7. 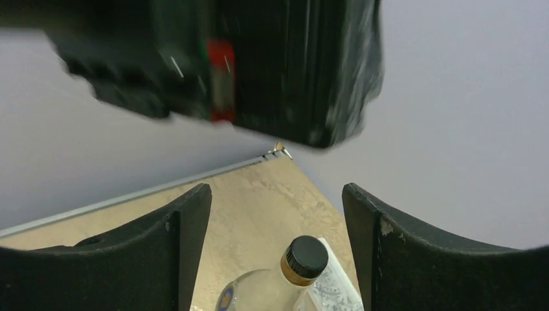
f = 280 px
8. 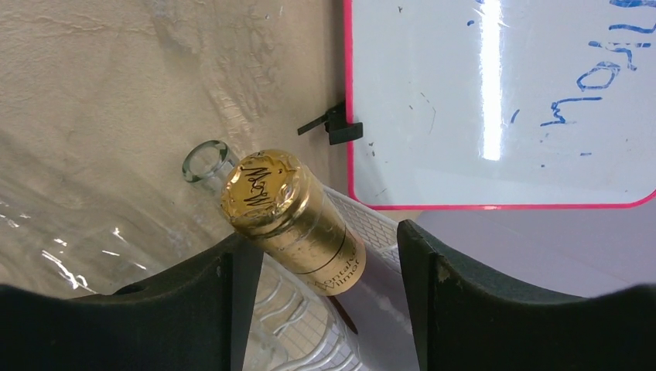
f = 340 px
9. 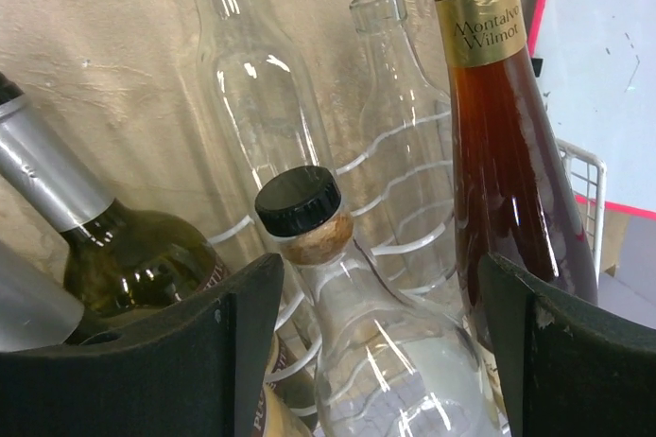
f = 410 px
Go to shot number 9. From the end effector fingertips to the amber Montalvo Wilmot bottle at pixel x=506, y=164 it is 65 mm.
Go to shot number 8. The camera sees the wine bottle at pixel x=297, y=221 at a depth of 98 mm.
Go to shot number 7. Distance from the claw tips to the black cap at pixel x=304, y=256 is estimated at 65 mm.
